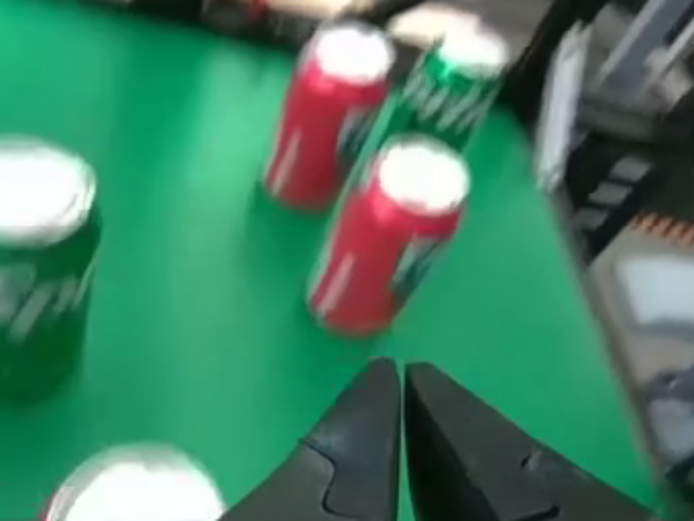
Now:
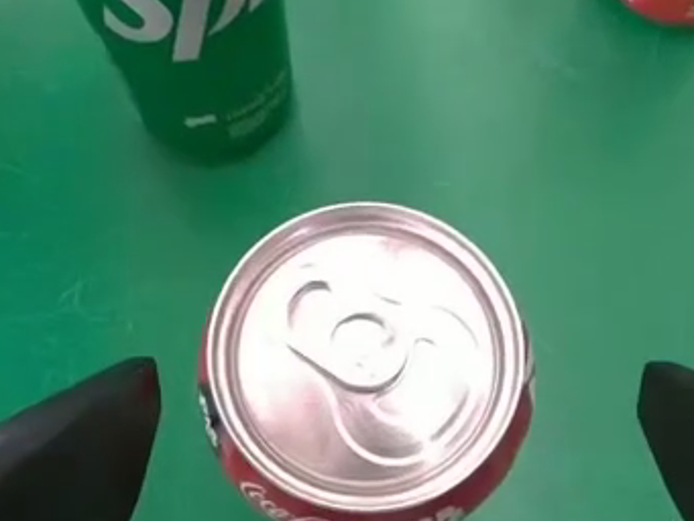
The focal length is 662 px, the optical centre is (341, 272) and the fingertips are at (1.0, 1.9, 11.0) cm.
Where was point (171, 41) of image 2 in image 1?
[9, 325]
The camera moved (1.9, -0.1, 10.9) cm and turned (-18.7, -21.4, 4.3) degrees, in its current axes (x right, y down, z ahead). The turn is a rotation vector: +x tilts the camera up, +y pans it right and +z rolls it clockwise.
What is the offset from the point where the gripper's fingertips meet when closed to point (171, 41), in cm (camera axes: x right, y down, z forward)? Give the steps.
In image 1: (9, 325)
Lens distortion: small
With the camera's turn undone = (9, 325) rotated by (18.7, 21.4, -4.3) degrees = (275, 123)
Disparity in x = 275 − 171 = 104 px
Pixels from centre = 275 − 341 = -66 px
Depth = (focal length × move right − pixels from centre × move ahead) / disparity = (662 × 1.9 − (-66) × 10.9) / 104 = (1257.8 − (-719.4)) / 104 = 1977.2 / 104 = 19.0 cm
Right of the camera = (x − centre x) × depth / focal length = (171 − 341) × 19.0 / 662 = -4.9 cm
Down from the camera = (y − centre y) × depth / focal length = (41 − 272) × 19.0 / 662 = -6.6 cm
From the fingertips = (right, down, depth) − fingertips = (-4.9, -6.6, 19.0) − (1.0, 1.9, 11.0) = (-5.9, -8.5, 8.0) cm
Between the fingers? no
